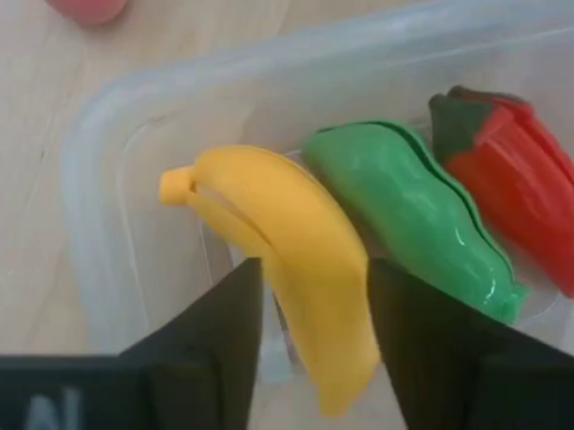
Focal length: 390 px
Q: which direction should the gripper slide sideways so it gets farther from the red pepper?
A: left
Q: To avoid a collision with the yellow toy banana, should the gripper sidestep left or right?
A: right
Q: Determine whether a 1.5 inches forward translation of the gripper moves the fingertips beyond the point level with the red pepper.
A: yep
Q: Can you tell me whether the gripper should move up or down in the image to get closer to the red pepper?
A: up
